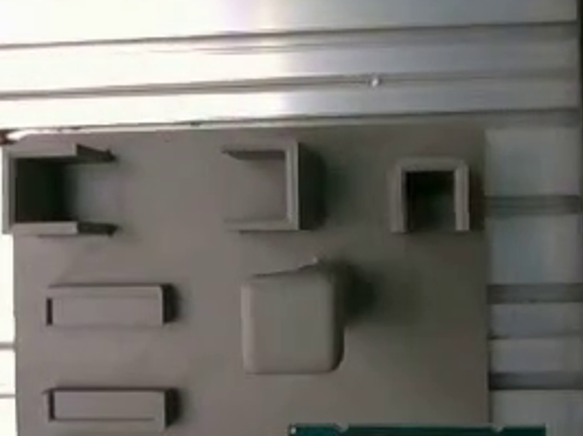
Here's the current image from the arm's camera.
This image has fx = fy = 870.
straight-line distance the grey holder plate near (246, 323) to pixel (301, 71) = 176 mm
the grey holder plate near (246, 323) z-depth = 259 mm
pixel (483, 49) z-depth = 391 mm
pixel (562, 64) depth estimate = 386 mm
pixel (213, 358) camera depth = 401 mm
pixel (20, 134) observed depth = 427 mm
